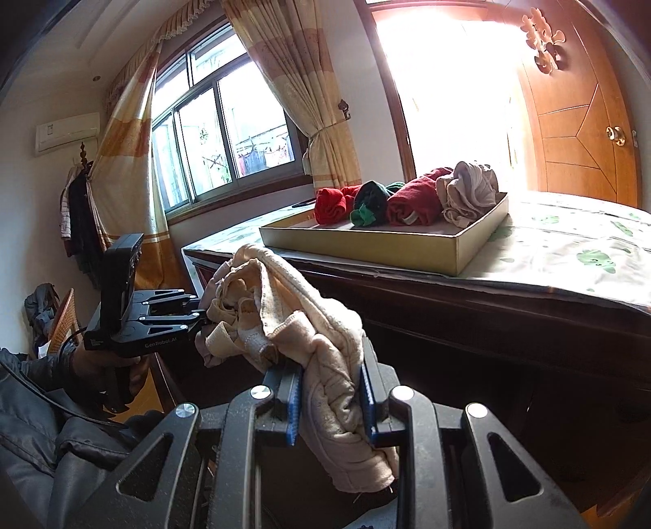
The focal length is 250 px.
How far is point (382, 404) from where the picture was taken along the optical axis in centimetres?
7.4

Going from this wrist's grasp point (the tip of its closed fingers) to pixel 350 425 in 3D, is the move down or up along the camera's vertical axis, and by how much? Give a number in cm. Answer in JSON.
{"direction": "down", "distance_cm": 2.0}

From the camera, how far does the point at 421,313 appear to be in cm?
18.0

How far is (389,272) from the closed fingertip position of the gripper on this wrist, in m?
0.09

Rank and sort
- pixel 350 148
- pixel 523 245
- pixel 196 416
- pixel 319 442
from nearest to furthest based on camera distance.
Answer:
pixel 196 416
pixel 319 442
pixel 523 245
pixel 350 148

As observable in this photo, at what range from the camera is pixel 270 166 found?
153.2cm

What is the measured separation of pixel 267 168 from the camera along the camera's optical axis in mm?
1466

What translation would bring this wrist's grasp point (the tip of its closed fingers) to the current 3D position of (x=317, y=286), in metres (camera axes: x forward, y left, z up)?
(0.126, 0.013, 0.031)

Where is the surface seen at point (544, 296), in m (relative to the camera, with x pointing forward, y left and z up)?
(0.113, -0.134, -0.009)

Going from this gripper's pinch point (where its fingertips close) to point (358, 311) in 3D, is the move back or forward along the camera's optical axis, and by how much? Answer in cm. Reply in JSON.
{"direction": "forward", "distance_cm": 10.1}

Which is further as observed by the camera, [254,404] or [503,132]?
[503,132]

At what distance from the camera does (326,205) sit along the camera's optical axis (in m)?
0.39

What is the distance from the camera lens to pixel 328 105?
108.6 cm

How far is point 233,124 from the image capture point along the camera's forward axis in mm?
1460

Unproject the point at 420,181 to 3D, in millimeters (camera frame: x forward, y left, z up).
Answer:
(307, -123, 136)

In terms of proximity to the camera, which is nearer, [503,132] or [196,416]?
[196,416]

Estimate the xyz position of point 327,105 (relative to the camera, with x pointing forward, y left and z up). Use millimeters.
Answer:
(1087, 11, 928)

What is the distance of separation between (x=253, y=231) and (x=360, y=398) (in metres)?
0.52

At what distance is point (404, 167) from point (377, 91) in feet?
1.48

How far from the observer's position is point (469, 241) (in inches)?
6.78

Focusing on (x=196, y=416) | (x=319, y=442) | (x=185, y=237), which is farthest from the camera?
(x=185, y=237)

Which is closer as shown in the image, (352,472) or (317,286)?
(352,472)

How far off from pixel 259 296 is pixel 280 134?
162.9 cm

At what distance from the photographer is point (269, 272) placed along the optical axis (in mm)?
120

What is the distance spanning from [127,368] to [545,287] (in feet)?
1.28

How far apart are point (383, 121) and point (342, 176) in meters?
0.39

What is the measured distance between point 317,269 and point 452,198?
0.564 feet
